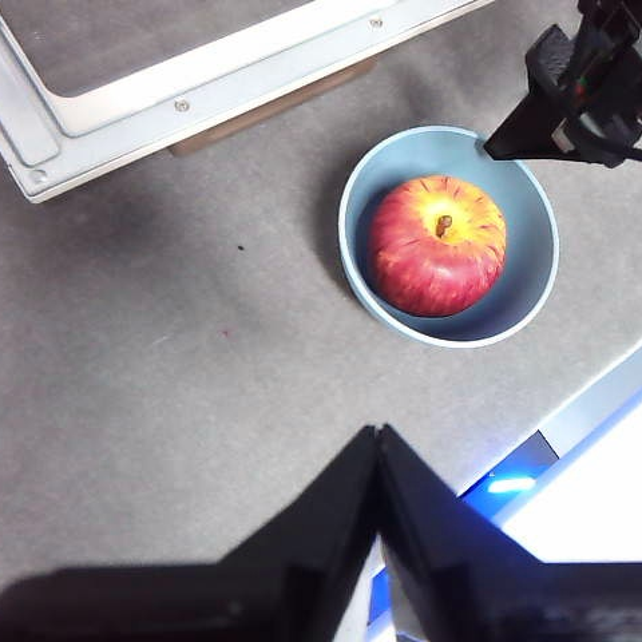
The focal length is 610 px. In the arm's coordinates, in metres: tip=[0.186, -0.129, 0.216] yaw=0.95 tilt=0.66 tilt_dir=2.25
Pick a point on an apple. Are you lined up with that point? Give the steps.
Apple: at (436, 230)
Spot straight below the gripper: (297, 483)
Offset right in the picture ≈ 0.060 m
Offset up in the picture ≈ 0.122 m
Picture right, in the arm's axes = (cos(yaw), sin(yaw)) = (cos(0.95), sin(0.95)) = (0.582, 0.813)
Picture up, in the arm's axes = (-sin(yaw), cos(yaw)) = (-0.813, 0.582)
Move = offset right · picture right + offset up · picture up = 0.060 · (0.582, 0.813) + 0.122 · (-0.813, 0.582) = (-0.064, 0.120) m
Target = tip + move = (0.186, -0.129) + (-0.064, 0.120) = (0.122, -0.009) m
Length of the move = √((-0.064)² + 0.120²) = 0.136 m
Lined up (within 0.02 m)? 0.136 ≥ 0.02, so no
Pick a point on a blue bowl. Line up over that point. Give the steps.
Blue bowl: at (424, 150)
Spot straight below the gripper: (297, 483)
Offset right in the picture ≈ 0.062 m
Offset up in the picture ≈ 0.180 m
Picture right, in the arm's axes = (cos(yaw), sin(yaw)) = (cos(0.95), sin(0.95)) = (0.582, 0.813)
Picture up, in the arm's axes = (-sin(yaw), cos(yaw)) = (-0.813, 0.582)
Move = offset right · picture right + offset up · picture up = 0.062 · (0.582, 0.813) + 0.180 · (-0.813, 0.582) = (-0.110, 0.155) m
Target = tip + move = (0.186, -0.129) + (-0.110, 0.155) = (0.076, 0.026) m
Length of the move = √((-0.110)² + 0.155²) = 0.190 m
Lined up before moving (within 0.02 m)? 0.190 ≥ 0.02, so no
